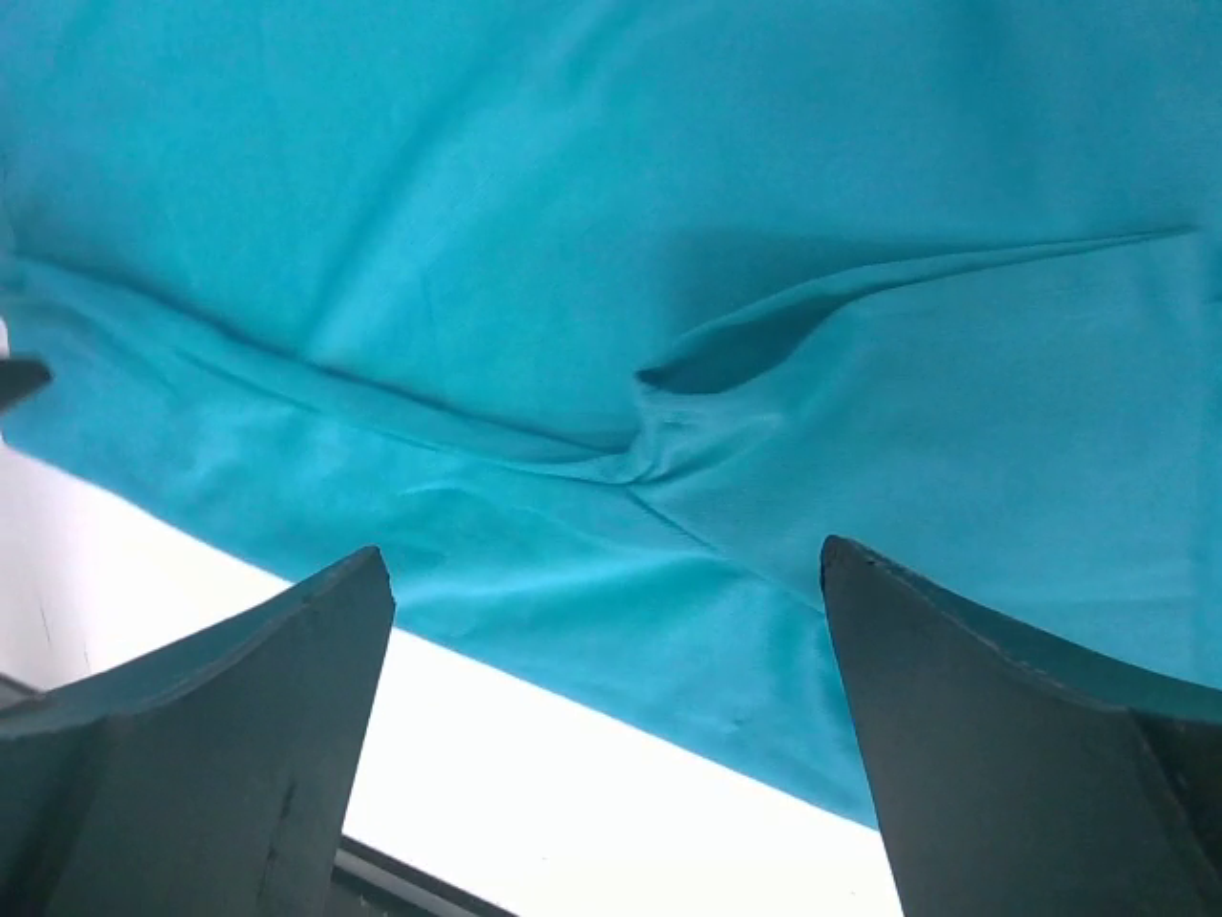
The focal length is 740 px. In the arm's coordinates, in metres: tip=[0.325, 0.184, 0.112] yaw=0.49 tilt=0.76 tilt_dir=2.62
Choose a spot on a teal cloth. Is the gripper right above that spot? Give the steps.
Teal cloth: pixel (579, 304)
Spot straight below the gripper: (753, 450)
Error right in the picture ≈ -0.063 m
Error up in the picture ≈ 0.045 m
Picture right, in the arm's axes = (cos(yaw), sin(yaw)) = (cos(0.49), sin(0.49)) = (0.882, 0.471)
Picture up, in the arm's axes = (-sin(yaw), cos(yaw)) = (-0.471, 0.882)
Move = error right · picture right + error up · picture up = -0.063 · (0.882, 0.471) + 0.045 · (-0.471, 0.882) = (-0.077, 0.010) m
New position = tip + move = (0.325, 0.184) + (-0.077, 0.010) = (0.248, 0.194) m
Distance to move = √((-0.077)² + 0.010²) = 0.078 m
Lined up (within 0.02 m)? 0.078 ≥ 0.02, so no
